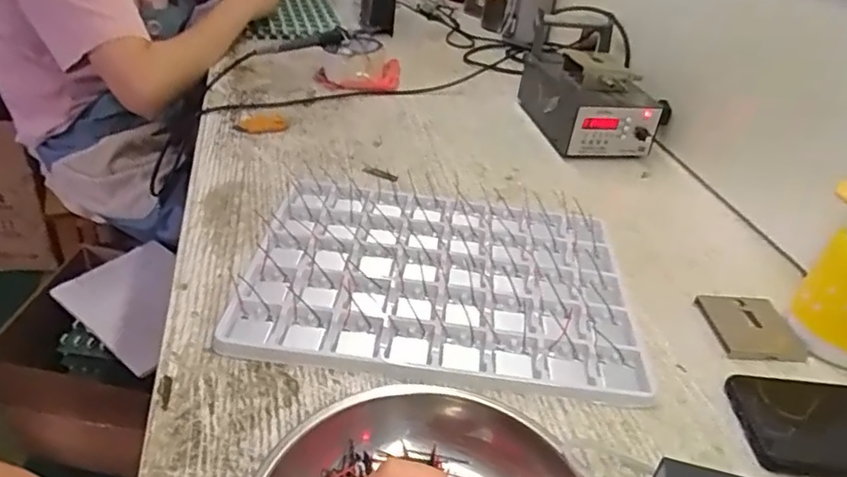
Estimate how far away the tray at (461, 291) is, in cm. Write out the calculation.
Edges: (220, 318), (649, 371)
True size ≈ 36.4 cm
Size in the image = √((649 − 220)² + (371 − 318)²) = 432 px
Focal length ≈ 600 px
Distance = focal length × true size ÷ size in the image = 600 × 36.4 ÷ 432 = 50.6 cm
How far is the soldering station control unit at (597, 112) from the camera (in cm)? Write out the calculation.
Edges: (517, 91), (652, 144)
True size ≈ 18.9 cm
Size in the image = √((652 − 517)² + (144 − 91)²) = 145 px
Distance = focal length × true size ÷ size in the image = 600 × 18.9 ÷ 145 = 78.2 cm
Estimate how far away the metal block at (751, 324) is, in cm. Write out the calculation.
Edges: (696, 296), (806, 360)
True size ≈ 10.5 cm
Size in the image = √((806 − 696)² + (360 − 296)²) = 127 px
Distance = focal length × true size ÷ size in the image = 600 × 10.5 ÷ 127 = 49.6 cm
